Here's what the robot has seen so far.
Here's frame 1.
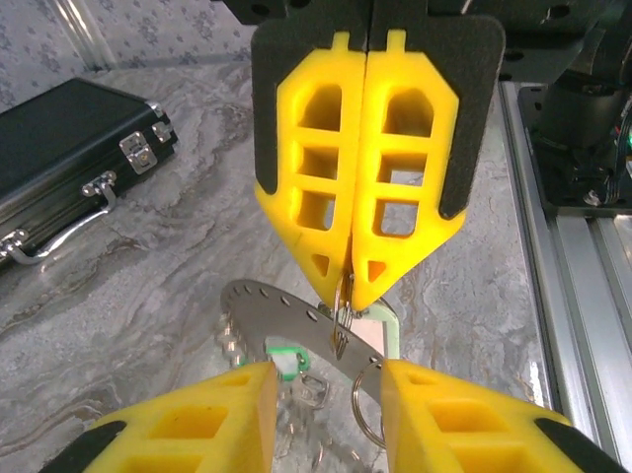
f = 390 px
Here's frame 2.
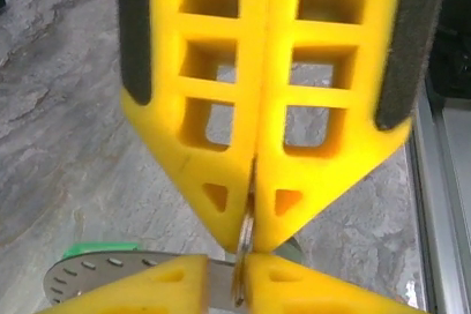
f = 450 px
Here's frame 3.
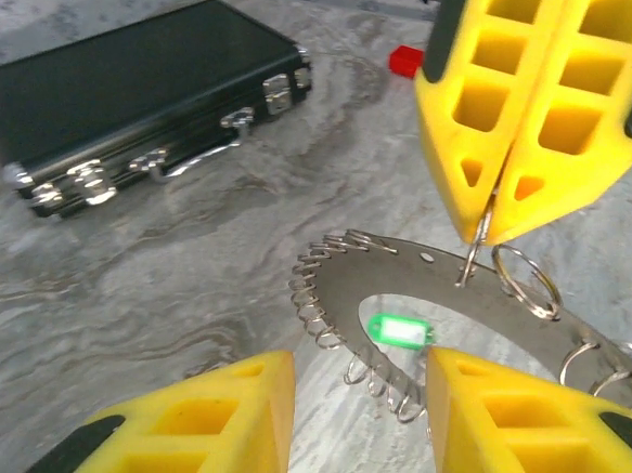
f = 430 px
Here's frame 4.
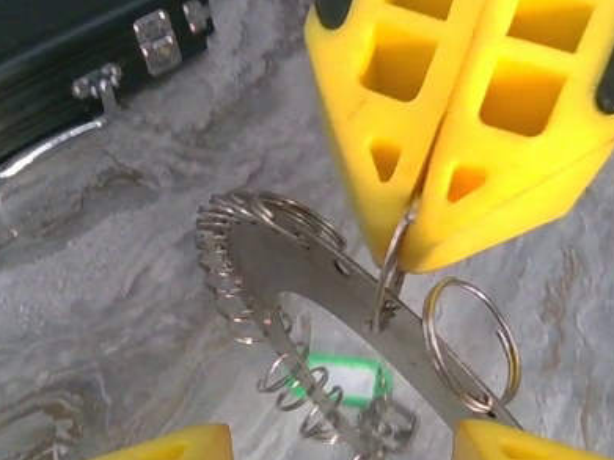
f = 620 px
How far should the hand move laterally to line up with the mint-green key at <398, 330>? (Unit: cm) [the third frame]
3.0 cm right to line up with the mint-green key at <398, 330>.
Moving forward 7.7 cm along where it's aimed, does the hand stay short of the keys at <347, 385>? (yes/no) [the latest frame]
Yes.
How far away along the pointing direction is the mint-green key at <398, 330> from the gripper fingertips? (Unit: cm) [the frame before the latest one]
17.4 cm more.
